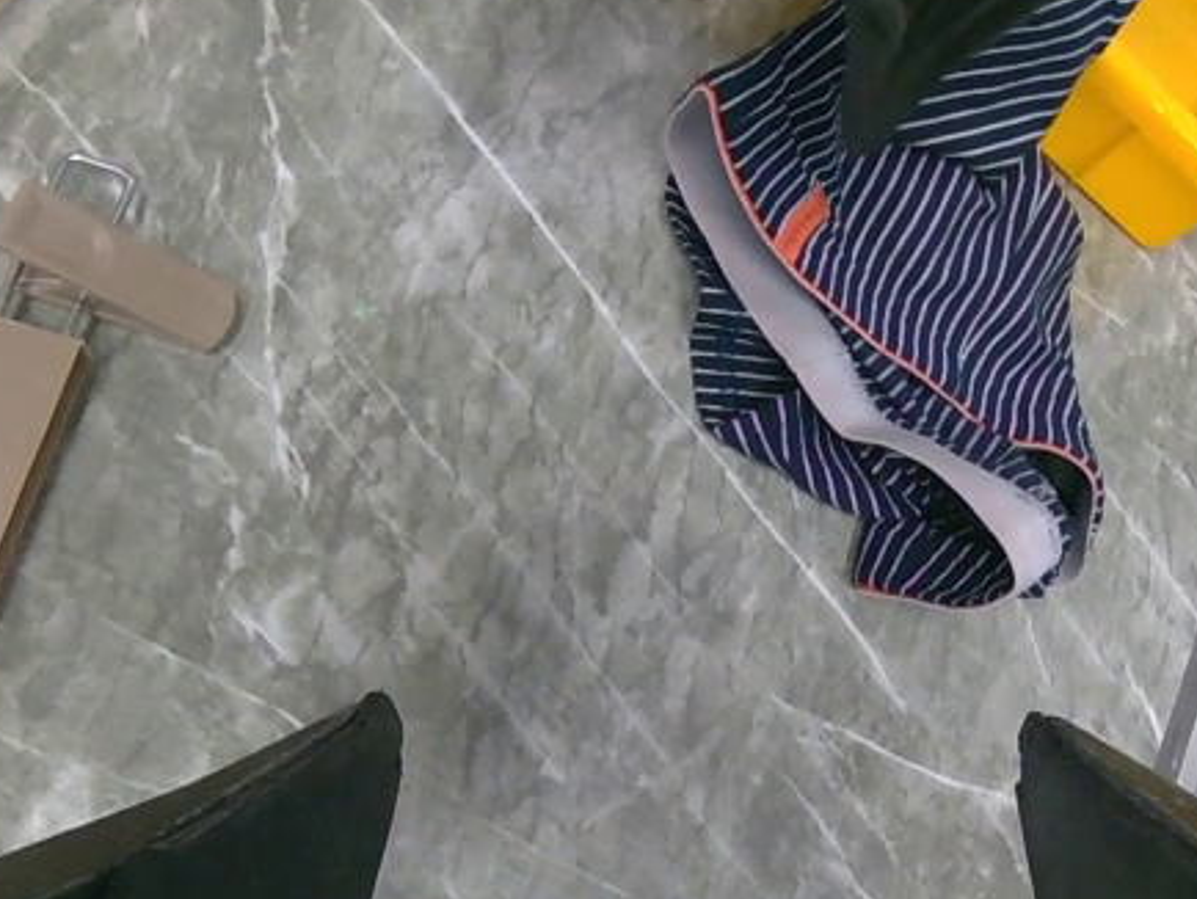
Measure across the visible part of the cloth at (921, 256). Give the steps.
Actual size ≈ 14.8 cm
Endpoints: (674, 230), (1069, 273)
Size in the image = √((1069 − 674)² + (273 − 230)²) = 397 px
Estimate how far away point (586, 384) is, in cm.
34.6
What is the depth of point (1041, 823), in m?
0.137
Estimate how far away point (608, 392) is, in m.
0.348
